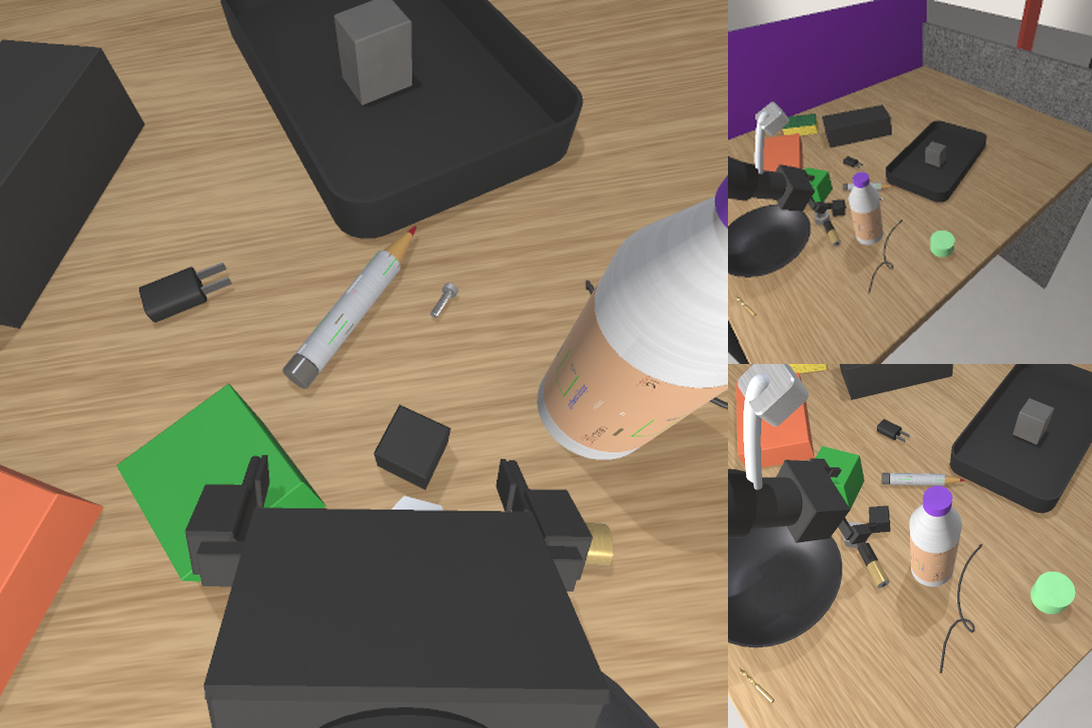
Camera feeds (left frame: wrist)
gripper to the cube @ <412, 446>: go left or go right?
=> right
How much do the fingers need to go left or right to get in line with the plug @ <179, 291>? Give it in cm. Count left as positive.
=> 12.2
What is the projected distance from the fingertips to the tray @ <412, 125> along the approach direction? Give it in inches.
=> 9.9
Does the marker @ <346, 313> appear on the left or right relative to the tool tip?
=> left
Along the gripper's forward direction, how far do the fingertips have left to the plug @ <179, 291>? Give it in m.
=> 0.140
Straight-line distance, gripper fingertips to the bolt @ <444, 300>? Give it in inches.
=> 5.4
